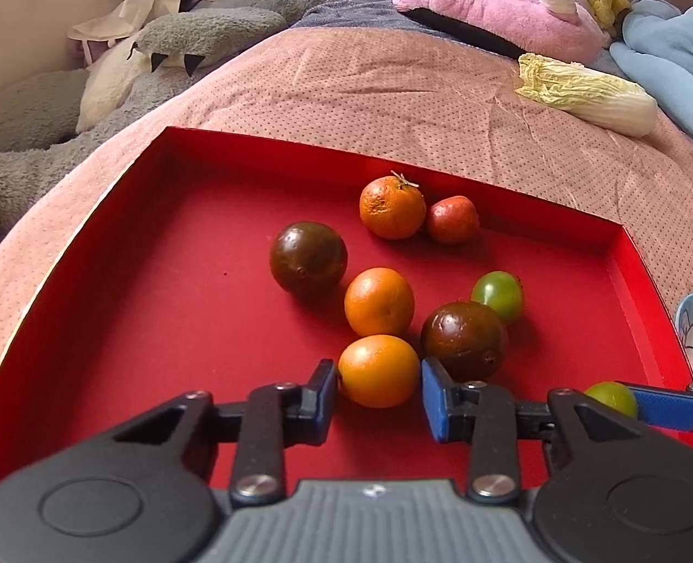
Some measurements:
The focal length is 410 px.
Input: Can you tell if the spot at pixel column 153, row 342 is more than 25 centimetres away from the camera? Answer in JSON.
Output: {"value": false}
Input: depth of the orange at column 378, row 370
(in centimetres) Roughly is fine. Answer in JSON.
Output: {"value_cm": 15}
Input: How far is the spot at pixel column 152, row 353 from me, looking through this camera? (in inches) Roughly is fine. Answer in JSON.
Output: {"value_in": 7}
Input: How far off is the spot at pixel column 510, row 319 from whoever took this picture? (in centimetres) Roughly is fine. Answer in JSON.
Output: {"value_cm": 20}
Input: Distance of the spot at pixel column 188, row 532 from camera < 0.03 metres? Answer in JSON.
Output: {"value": false}
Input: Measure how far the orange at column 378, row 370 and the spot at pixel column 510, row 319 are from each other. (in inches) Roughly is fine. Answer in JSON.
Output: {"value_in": 4}
